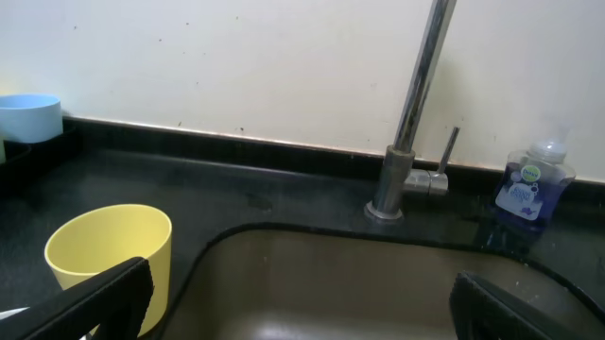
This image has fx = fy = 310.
If a cloth is pulled across the picture starting from the left edge, which gets covered first: the faucet at (402,178) or the soap bottle at (536,179)? -> The faucet.
Which image half, left or right, should the arm drop a lid in so it shares a side with the soap bottle at (536,179)? -> Right.
Cropping away the half of the image with the faucet at (402,178), which half would be kept, left or right? -> Left.
